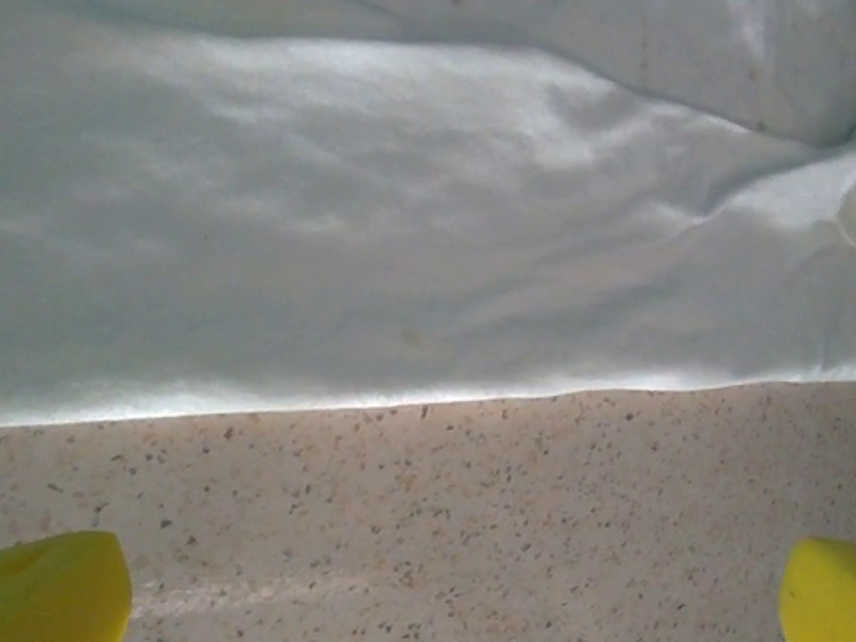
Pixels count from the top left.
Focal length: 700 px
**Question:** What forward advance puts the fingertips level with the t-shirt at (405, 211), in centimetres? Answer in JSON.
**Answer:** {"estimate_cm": 14.1}

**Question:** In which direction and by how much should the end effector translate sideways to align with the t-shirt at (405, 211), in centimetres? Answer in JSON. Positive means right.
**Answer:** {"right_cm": -1.5}

